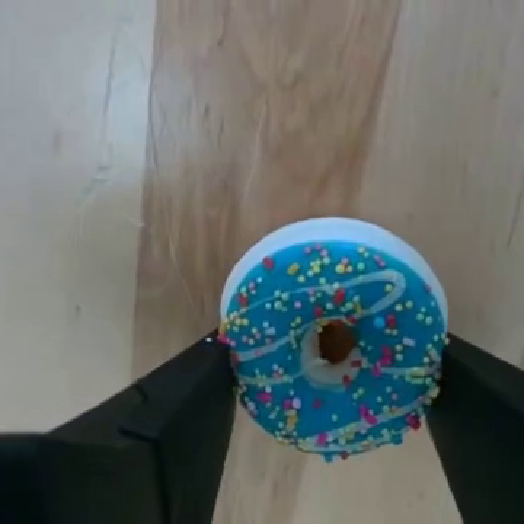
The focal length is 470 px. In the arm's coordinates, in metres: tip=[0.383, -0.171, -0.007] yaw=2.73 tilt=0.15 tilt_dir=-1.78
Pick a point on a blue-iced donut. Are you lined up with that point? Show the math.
Blue-iced donut: pixel (332, 351)
Spot straight below the gripper: (332, 349)
Error right in the image ≈ -0.001 m
Error up in the image ≈ 0.005 m
Image right, in the arm's axes = (cos(yaw), sin(yaw)) = (cos(2.73), sin(2.73)) = (-0.916, 0.400)
Image up, in the arm's axes = (-sin(yaw), cos(yaw)) = (-0.400, -0.916)
Move = error right × image right + error up × image up = -0.001 × (-0.916, 0.400) + 0.005 × (-0.400, -0.916) = (-0.001, -0.005) m
Goal = tip + move = (0.383, -0.171) + (-0.001, -0.005) = (0.382, -0.176) m
Length of the move = √((-0.001)² + (-0.005)²) = 0.005 m
Lined up (within 0.02 m)? 0.005 < 0.02, so yes
